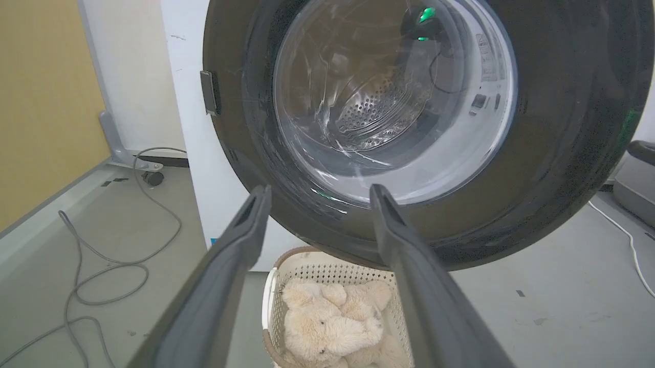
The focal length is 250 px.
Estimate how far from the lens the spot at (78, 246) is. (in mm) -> 667
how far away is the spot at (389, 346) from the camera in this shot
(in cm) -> 47.6
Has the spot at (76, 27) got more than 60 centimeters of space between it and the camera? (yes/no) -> Yes
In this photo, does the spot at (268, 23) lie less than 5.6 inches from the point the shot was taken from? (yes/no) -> No
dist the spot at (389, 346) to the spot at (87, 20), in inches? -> 49.5
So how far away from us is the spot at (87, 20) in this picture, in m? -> 0.757
